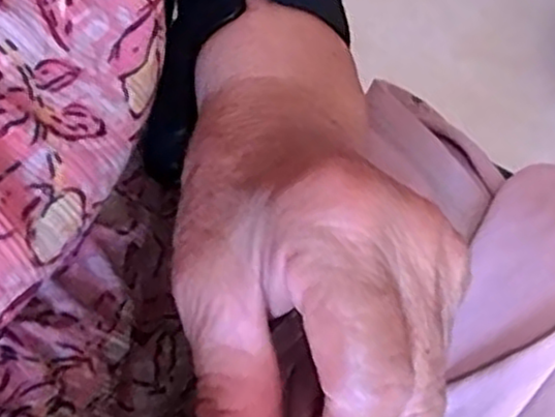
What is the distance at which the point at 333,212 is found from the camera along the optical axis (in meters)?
0.17

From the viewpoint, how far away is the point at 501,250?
0.26 meters

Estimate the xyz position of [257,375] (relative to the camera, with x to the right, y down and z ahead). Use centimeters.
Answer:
(-0.4, 4.0, 19.2)

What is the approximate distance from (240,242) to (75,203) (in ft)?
0.13

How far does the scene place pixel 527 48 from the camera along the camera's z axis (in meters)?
0.84

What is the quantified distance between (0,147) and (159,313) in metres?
0.12

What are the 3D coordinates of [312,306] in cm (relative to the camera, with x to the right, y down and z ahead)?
(0.9, 2.2, 17.2)

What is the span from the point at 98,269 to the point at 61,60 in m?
0.08

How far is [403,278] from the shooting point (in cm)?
17.9

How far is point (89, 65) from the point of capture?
0.19 m

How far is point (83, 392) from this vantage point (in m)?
0.24

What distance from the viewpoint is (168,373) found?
272mm

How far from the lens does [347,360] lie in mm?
169

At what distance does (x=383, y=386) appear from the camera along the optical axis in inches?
6.64

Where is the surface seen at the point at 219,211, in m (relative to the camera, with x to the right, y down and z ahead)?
(-0.014, 0.000, 0.198)

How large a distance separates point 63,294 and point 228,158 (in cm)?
6.8

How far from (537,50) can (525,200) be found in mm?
636

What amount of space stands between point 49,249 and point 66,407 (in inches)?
2.80
